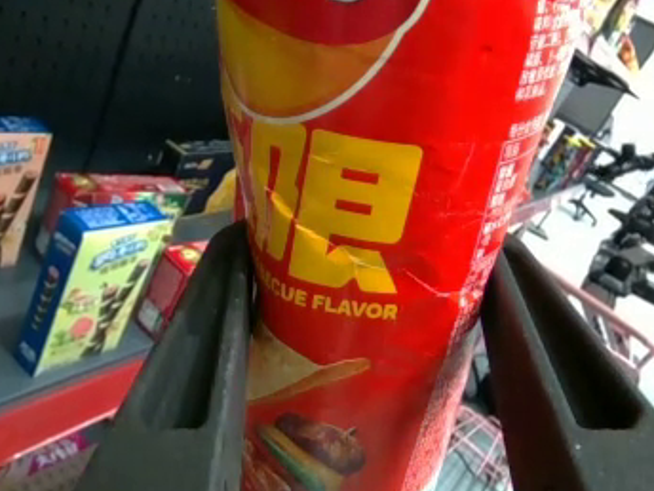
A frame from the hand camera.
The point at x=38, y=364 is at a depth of 48.8 centimeters.
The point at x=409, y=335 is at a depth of 10.4 centimeters.
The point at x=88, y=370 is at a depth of 52.8 centimeters.
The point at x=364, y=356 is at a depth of 10.5 centimeters.
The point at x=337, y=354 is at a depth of 10.6 centimeters.
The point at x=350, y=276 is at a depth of 10.0 centimeters.
